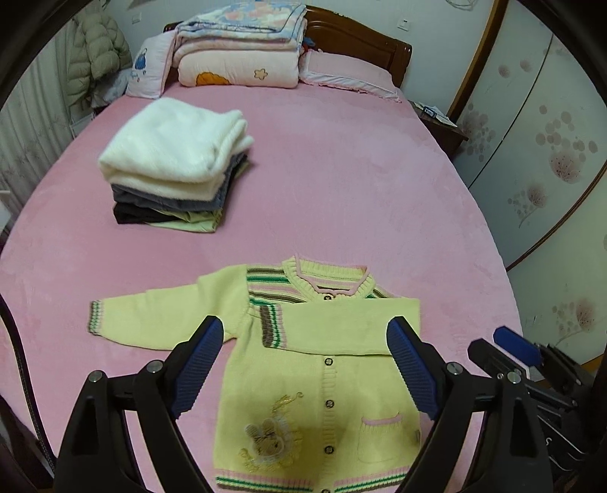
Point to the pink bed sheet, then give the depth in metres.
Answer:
[360,182], 0.597 metres

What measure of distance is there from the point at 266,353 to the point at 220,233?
0.248 metres

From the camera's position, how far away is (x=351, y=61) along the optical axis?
42.39 inches

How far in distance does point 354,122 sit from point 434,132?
2.974 ft

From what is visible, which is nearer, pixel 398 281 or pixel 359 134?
pixel 398 281

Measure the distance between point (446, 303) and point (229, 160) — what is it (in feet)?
1.810

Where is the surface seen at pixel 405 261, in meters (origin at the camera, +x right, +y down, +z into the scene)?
(0.224, 0.009, 0.473)

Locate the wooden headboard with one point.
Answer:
[364, 42]

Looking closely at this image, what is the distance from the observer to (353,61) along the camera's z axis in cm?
107.9

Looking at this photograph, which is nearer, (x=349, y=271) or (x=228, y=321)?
(x=228, y=321)

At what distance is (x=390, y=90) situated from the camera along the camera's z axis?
1.072 metres

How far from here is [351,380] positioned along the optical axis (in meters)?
0.322

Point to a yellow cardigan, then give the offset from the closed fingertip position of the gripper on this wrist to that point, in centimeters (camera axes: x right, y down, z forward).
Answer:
[315,398], offset (1.9, 17.1, 16.5)

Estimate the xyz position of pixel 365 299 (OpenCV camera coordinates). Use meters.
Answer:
(0.113, 0.074, 0.401)

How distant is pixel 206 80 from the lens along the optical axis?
0.843m

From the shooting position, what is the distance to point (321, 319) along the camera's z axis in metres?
0.371

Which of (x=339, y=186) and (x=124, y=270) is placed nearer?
(x=124, y=270)

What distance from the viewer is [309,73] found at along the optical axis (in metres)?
1.020

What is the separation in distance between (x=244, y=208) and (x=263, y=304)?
222mm

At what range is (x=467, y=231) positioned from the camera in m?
0.574
